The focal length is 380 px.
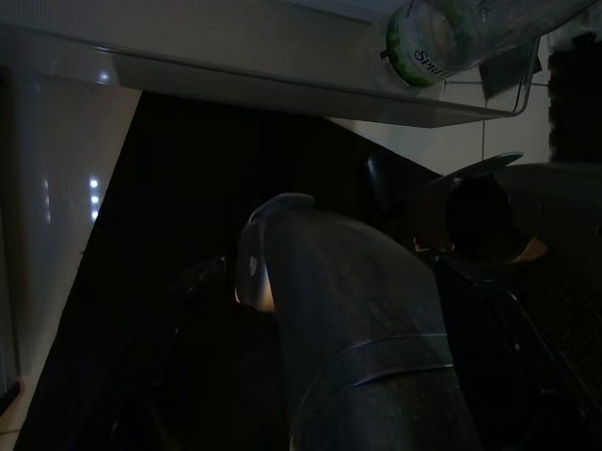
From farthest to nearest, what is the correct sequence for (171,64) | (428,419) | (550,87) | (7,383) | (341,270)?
(550,87), (7,383), (171,64), (341,270), (428,419)

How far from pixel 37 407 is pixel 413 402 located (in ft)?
2.085

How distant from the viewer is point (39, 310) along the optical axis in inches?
20.86

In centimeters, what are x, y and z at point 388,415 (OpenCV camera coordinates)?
(2.3, 5.1, 10.1)

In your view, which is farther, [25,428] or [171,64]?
[25,428]

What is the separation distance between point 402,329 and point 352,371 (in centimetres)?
2.0

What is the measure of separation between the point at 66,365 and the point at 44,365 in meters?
0.028

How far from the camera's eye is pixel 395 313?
13.1 centimetres

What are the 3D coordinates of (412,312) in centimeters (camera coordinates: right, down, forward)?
(3.6, 2.8, 12.2)

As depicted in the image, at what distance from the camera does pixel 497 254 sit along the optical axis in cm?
34.0

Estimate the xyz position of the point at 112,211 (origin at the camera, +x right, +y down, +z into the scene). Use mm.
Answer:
(-276, -20, 542)

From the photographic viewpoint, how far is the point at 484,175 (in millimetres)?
349

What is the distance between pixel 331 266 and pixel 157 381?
0.102 m

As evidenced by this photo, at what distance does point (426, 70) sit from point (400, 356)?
19.9cm

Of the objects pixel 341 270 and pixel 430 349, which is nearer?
pixel 430 349

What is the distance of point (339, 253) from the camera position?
170 millimetres

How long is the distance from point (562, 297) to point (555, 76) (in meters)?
0.467

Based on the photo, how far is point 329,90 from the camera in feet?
0.945

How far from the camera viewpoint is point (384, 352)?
0.113 metres

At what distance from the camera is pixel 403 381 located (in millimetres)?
103

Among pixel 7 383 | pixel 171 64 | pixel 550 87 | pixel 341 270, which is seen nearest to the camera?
pixel 341 270

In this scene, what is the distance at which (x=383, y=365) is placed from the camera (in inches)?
4.35
